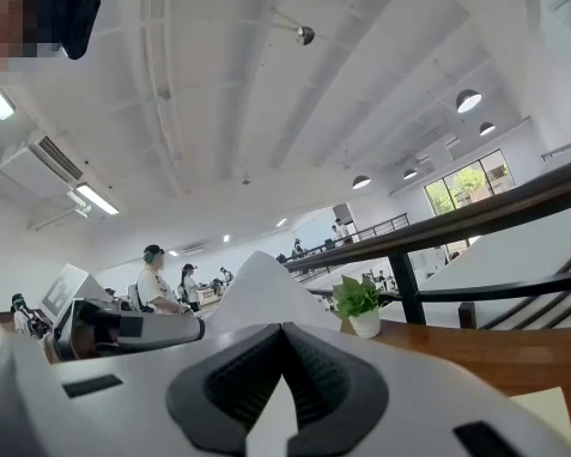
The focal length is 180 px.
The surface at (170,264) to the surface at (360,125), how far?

6.34 metres.

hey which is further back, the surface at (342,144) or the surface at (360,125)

The surface at (342,144).

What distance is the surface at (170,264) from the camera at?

4.68 metres.

